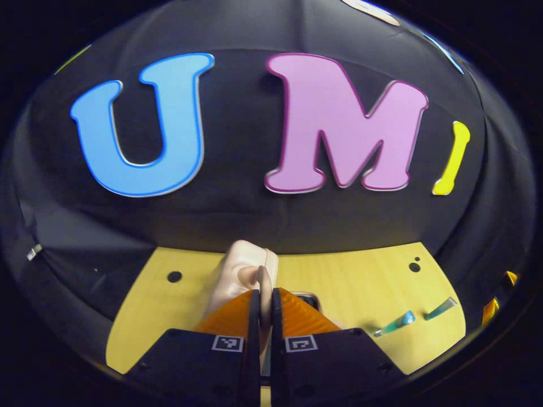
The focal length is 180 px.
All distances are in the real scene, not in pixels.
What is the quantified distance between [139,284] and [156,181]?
402 mm

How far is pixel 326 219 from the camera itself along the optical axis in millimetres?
443

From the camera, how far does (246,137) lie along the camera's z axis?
0.966ft

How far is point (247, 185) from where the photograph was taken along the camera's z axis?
0.354m

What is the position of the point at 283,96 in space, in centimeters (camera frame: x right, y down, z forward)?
(2.1, -20.5, 25.5)

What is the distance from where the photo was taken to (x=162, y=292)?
40.3 centimetres

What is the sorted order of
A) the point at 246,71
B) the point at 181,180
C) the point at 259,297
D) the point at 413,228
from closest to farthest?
1. the point at 259,297
2. the point at 246,71
3. the point at 181,180
4. the point at 413,228

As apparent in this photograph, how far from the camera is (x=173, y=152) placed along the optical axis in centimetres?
28.2

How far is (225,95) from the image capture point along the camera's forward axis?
0.798ft

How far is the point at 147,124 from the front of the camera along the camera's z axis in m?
0.241

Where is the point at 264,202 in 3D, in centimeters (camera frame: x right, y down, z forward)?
(-1.4, -0.3, 38.8)

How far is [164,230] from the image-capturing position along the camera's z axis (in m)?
0.425

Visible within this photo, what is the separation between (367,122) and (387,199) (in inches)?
9.36

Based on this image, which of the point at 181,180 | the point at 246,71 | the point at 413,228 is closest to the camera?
the point at 246,71

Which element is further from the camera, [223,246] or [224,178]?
[223,246]

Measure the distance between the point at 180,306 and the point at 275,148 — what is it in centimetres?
50.8

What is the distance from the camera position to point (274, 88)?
246 millimetres

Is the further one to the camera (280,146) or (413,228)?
(413,228)

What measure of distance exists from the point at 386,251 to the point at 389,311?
27.6 centimetres

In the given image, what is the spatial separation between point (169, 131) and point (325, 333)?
0.352 meters

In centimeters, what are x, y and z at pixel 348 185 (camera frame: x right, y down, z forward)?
(17.0, -4.6, 37.2)

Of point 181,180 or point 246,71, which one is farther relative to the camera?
point 181,180

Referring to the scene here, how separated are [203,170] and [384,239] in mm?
593
